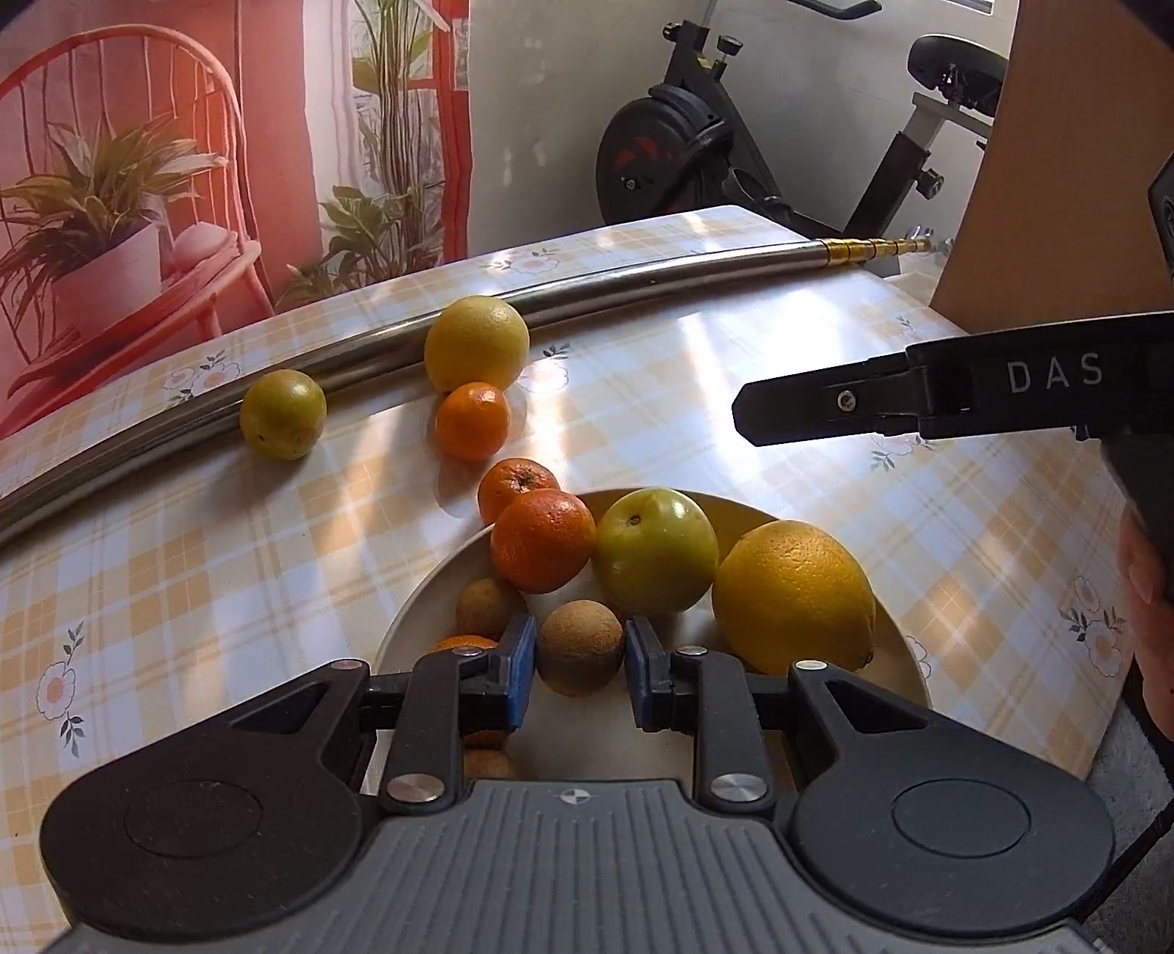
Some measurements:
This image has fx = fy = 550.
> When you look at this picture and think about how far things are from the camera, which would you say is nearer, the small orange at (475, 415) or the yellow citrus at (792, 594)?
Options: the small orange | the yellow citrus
the yellow citrus
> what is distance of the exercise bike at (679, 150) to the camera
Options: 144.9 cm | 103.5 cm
103.5 cm
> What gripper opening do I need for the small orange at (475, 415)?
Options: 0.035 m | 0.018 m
0.035 m
